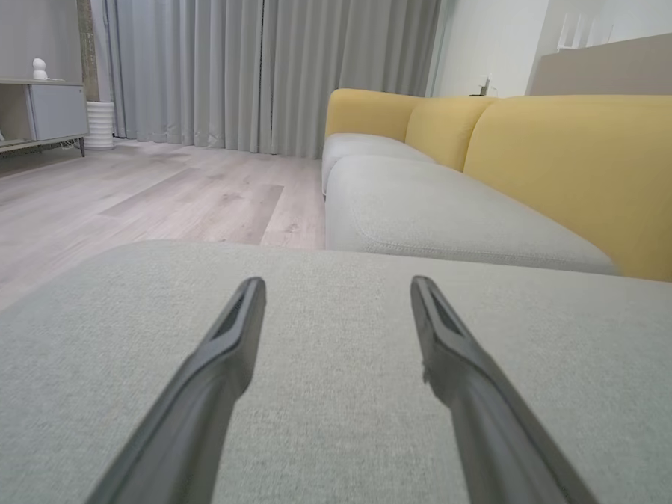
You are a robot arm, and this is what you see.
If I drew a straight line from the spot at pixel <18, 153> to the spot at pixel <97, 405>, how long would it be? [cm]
314.5 centimeters.

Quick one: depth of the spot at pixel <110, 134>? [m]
2.952 meters.

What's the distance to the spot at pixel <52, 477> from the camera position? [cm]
17.8 centimeters.

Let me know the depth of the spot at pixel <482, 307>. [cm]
36.7 centimeters.

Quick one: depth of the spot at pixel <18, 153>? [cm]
246.5 centimeters.

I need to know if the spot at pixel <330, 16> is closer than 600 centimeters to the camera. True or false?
True.

